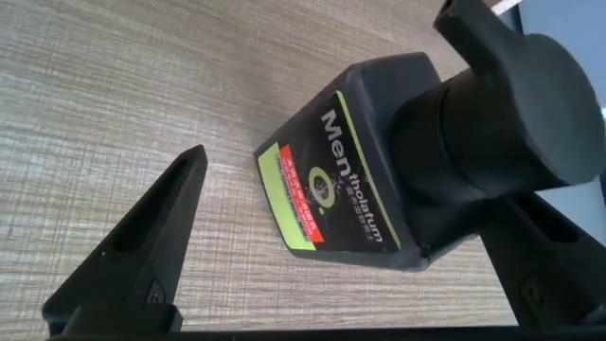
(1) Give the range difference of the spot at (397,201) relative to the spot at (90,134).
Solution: -43 millimetres.
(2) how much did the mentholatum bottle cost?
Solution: i can't tell what it cost from a photo.
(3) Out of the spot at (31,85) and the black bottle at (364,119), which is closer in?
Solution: The black bottle at (364,119).
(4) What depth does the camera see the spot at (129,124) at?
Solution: 149 millimetres.
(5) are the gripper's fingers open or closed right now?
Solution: the gripper is open, with its two fingers spread apart.
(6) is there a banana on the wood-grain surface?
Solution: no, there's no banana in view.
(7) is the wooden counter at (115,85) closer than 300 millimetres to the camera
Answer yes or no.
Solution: Yes.
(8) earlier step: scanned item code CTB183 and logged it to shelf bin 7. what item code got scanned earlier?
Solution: CTB183
